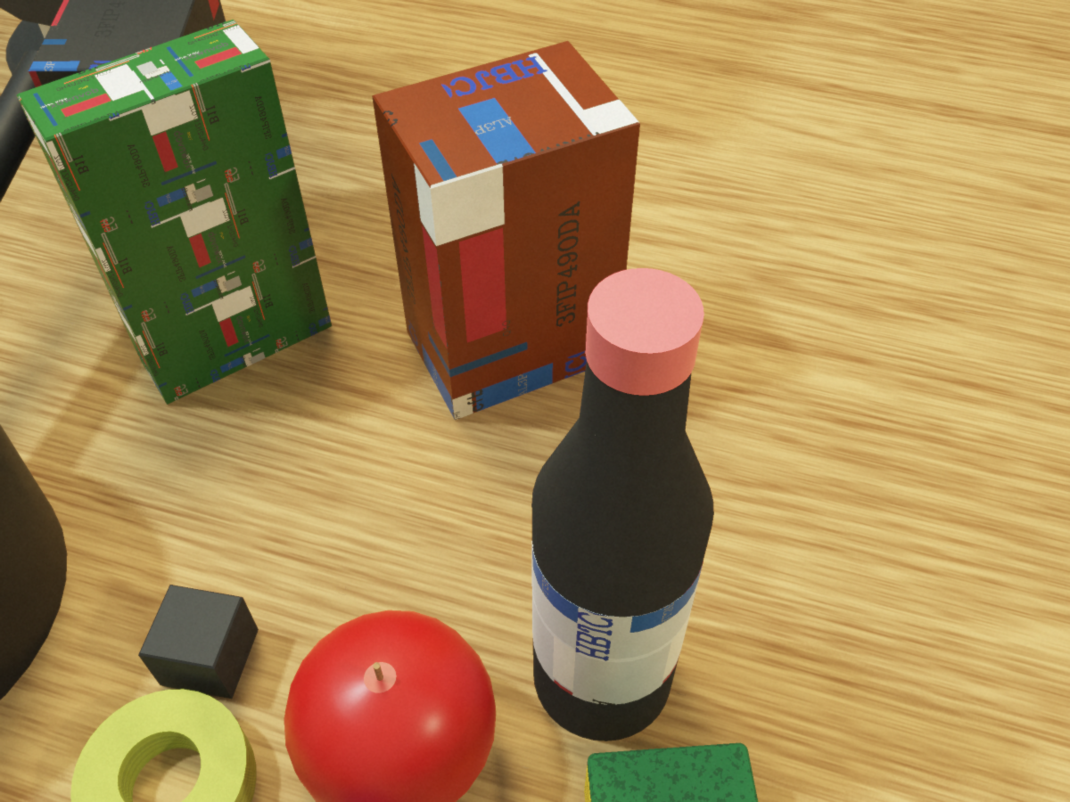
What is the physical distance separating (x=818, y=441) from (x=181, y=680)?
321 millimetres

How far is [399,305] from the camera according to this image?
0.586 meters

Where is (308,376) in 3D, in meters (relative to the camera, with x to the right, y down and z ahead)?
(-0.121, -0.013, 0.554)

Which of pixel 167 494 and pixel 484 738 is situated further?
pixel 167 494

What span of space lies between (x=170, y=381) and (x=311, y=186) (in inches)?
6.94

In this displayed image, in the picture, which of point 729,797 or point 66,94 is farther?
point 66,94

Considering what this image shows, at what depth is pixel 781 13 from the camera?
765 mm

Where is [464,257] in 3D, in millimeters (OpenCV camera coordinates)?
(-31, -62, 450)

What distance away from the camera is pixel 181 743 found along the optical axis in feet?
1.401

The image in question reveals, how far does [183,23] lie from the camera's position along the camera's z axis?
0.484m

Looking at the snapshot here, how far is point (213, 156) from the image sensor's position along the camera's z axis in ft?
1.500

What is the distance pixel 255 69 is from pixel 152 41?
0.070 metres

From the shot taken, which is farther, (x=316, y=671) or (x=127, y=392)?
(x=127, y=392)

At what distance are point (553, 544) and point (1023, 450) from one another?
309 millimetres

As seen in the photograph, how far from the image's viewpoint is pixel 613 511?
30.9cm

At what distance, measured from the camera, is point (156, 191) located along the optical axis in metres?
0.452

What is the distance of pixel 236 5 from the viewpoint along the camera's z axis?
773 millimetres
